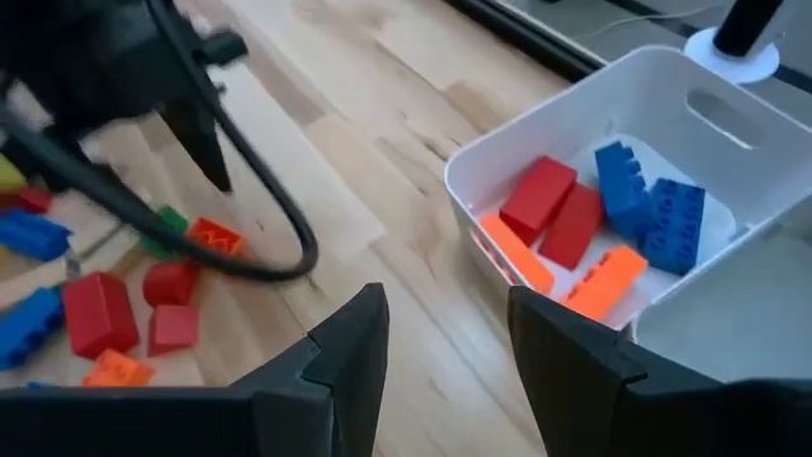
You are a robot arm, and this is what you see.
Which way and how far, horizontally and vertically, to line the fingers up with the white tray seen at <509, 140> (centimeters)?
right 5.4 centimeters / up 1.4 centimeters
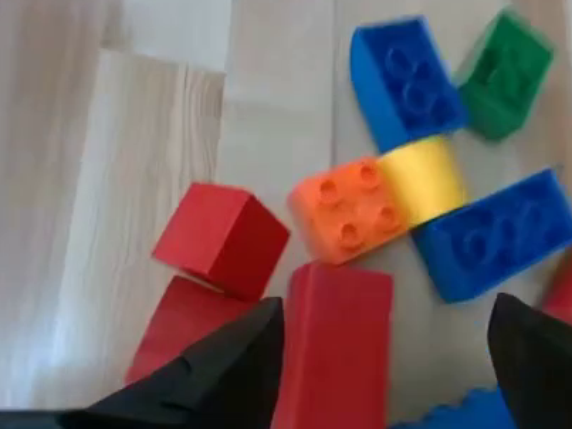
Which way and how far, horizontally and vertically, to line the fingers up with the long red brick seen at <331, 362> (centimeters)?
left 1.3 centimeters / down 2.6 centimeters
